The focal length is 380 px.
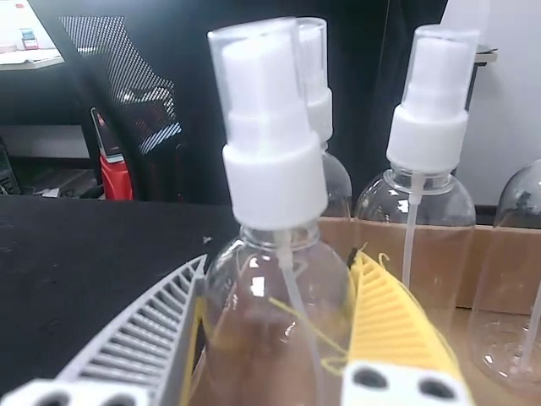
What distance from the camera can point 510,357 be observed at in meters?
0.166

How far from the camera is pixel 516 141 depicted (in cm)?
157.4

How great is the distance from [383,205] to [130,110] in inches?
21.66

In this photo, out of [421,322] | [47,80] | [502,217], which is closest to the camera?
[421,322]

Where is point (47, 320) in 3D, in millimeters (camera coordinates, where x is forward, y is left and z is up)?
(215, 118, -69)

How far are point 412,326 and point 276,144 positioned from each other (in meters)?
0.055

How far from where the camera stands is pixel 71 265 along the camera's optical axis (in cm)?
25.9

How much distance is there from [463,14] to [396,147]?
5.565 ft

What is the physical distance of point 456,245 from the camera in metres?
0.128

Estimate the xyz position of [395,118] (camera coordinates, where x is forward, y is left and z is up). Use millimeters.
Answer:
(118, -41, 24)

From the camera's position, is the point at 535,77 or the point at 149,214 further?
the point at 535,77

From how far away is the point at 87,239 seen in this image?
0.285 meters

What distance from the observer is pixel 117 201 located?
0.332 m

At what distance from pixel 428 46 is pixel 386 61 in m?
0.308

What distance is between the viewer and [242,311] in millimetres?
100

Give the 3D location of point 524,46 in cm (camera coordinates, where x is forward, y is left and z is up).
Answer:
(143.0, -98.6, 56.5)

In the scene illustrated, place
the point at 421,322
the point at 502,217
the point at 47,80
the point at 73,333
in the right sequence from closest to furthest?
the point at 421,322 < the point at 502,217 < the point at 73,333 < the point at 47,80

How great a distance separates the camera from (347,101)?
420 millimetres

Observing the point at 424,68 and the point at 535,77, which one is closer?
the point at 424,68

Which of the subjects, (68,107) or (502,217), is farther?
(68,107)

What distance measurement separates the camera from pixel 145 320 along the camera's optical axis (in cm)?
9.4

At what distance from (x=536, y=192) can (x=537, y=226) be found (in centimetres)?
1.2

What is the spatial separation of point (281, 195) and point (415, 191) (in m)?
0.055
